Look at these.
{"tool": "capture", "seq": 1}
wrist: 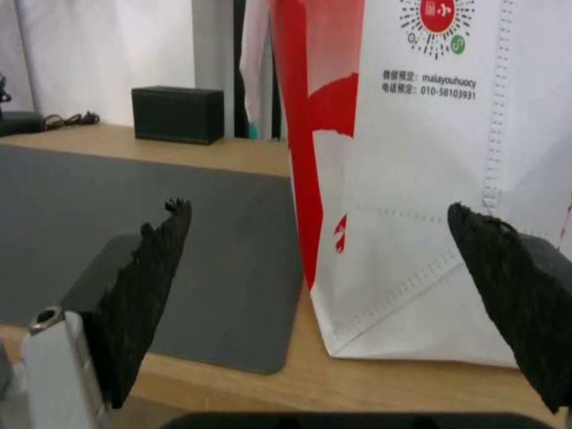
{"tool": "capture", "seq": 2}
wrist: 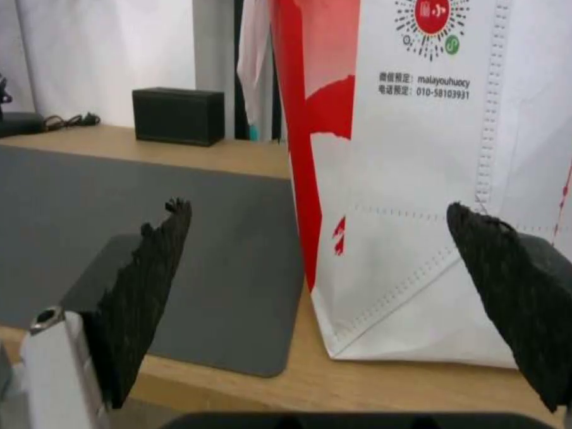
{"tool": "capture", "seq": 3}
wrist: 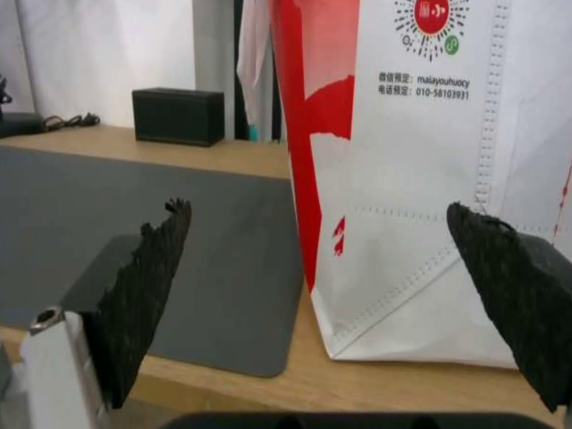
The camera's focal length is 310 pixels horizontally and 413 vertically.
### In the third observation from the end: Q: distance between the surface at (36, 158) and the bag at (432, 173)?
Estimated: 74.5 cm.

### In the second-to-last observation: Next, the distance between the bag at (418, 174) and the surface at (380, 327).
~9.3 cm

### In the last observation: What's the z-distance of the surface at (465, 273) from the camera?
Somewhere near 21.8 cm.

